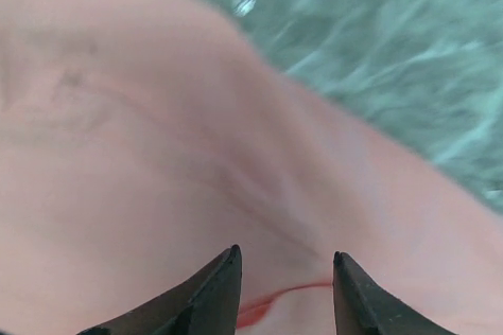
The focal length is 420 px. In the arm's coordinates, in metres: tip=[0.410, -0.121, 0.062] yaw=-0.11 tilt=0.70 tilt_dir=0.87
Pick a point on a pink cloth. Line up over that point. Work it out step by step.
Pink cloth: at (138, 144)
Spot straight below the gripper: (254, 227)
Error right in the picture ≈ -0.043 m
Error up in the picture ≈ 0.037 m
Picture right, in the arm's axes = (cos(yaw), sin(yaw)) = (cos(-0.11), sin(-0.11)) = (0.994, -0.110)
Picture up, in the arm's axes = (-sin(yaw), cos(yaw)) = (0.110, 0.994)
Move = error right × picture right + error up × picture up = -0.043 × (0.994, -0.110) + 0.037 × (0.110, 0.994) = (-0.039, 0.042) m
Goal = tip + move = (0.410, -0.121) + (-0.039, 0.042) = (0.371, -0.079) m
Distance to move = √((-0.039)² + 0.042²) = 0.057 m
Already lined up (within 0.02 m)? 0.057 ≥ 0.02, so no
